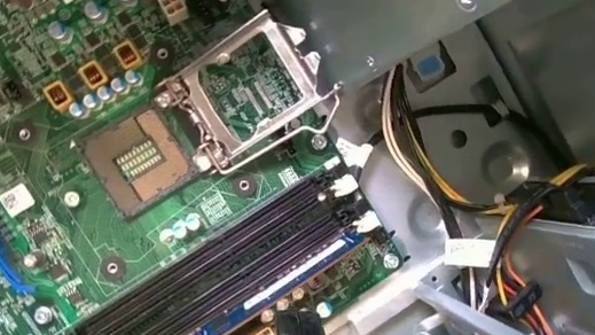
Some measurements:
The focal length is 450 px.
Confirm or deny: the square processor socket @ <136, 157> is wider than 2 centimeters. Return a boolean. true
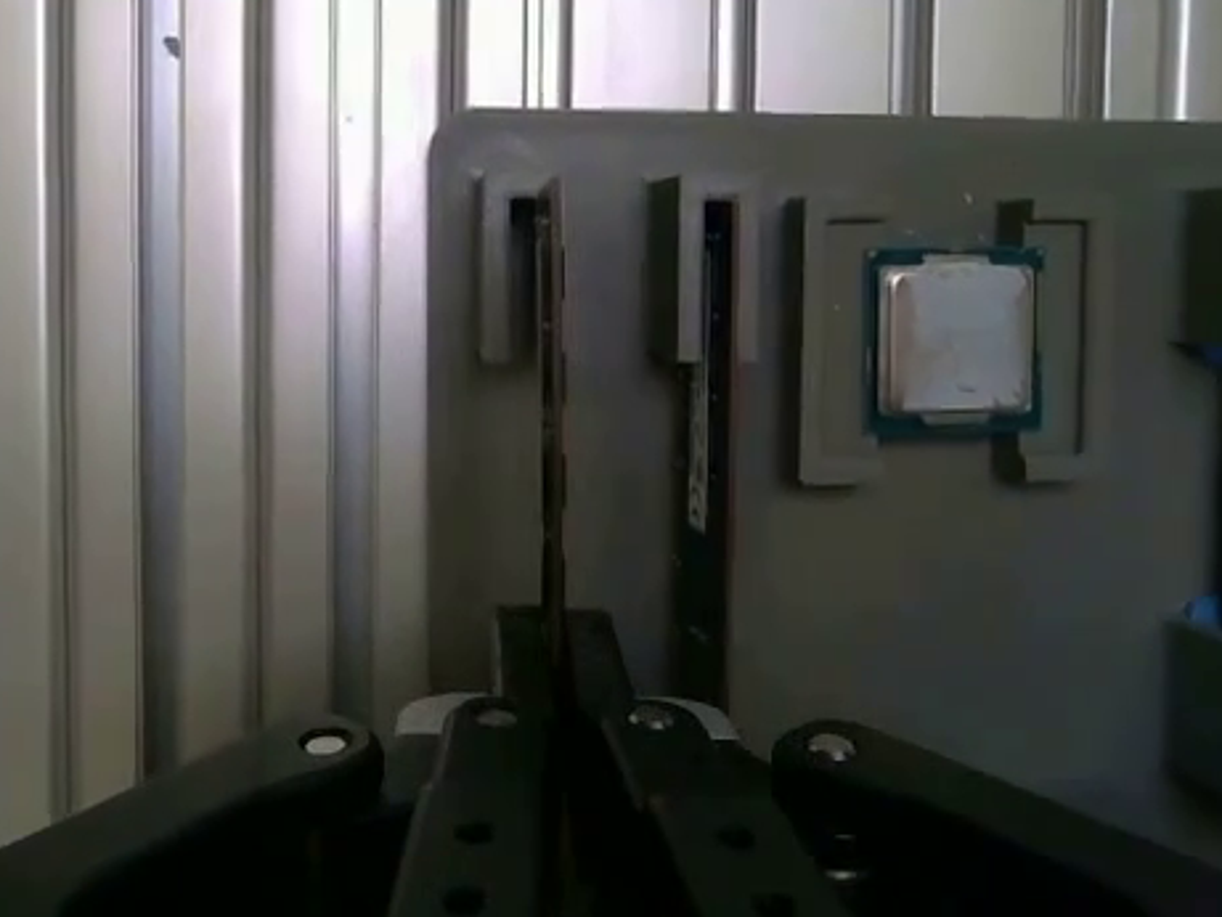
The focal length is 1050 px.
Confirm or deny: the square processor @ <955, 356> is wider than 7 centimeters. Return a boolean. false
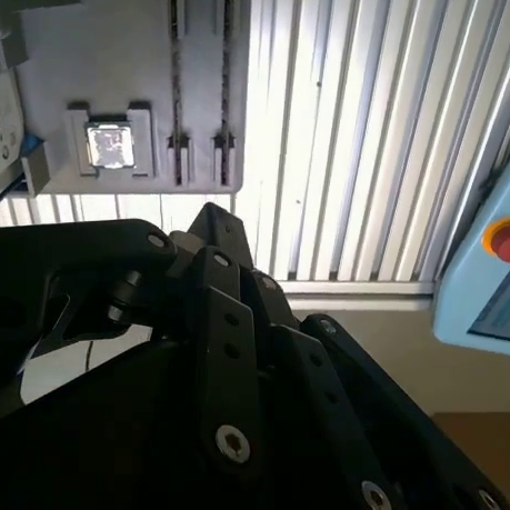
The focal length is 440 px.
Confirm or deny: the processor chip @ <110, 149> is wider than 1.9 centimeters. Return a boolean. true
